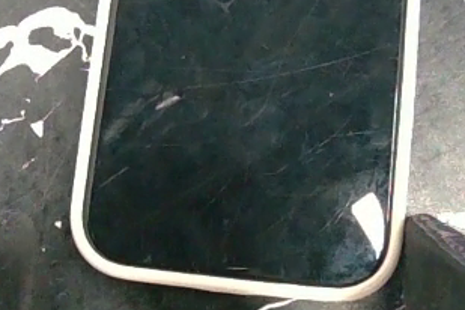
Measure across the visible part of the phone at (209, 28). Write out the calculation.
Real size ≈ 8.1 cm
Endpoints: (96, 20), (416, 44)
Size in the image = √((416 - 96)² + (44 - 20)²) = 321 px
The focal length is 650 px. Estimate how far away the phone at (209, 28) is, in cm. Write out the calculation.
Depth = focal length · real size / size in the image = 650 · 8.1 / 321 = 16.4 cm
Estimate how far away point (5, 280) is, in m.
0.135
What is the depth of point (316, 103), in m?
0.162
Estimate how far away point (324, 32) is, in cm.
16.4
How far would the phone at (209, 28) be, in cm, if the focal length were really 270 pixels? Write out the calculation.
Depth = focal length · real size / size in the image = 270 · 8.1 / 321 = 6.8 cm
